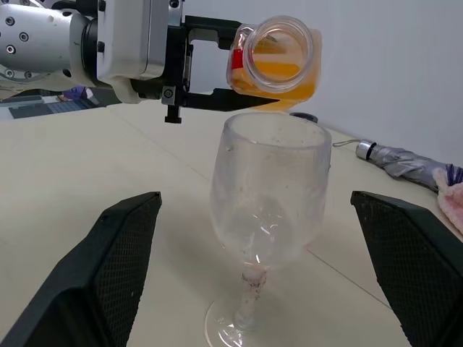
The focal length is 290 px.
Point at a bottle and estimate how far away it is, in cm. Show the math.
Pixel: (275, 54)
Opposite edges: (229, 61), (320, 64)
Size in the image = √((320 − 229)² + (64 − 61)²) = 91 px
True size ≈ 5.7 cm
Depth = focal length × true size / size in the image = 290 × 5.7 / 91 = 18.2 cm
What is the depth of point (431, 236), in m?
0.066
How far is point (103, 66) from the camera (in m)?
0.173
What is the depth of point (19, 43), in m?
0.194
